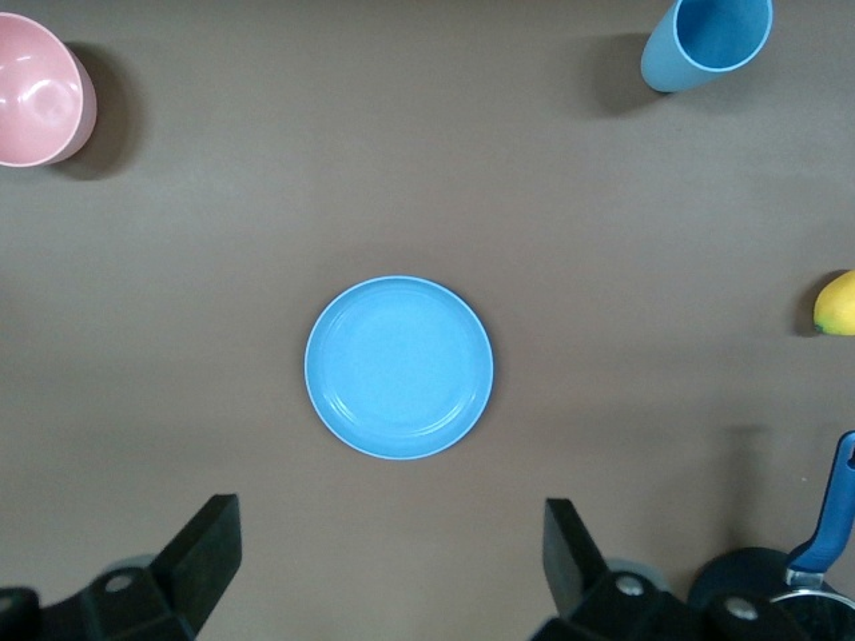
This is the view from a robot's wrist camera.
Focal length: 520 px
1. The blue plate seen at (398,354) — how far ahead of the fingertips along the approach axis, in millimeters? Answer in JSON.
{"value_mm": 400}
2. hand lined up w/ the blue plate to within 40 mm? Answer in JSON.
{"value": true}
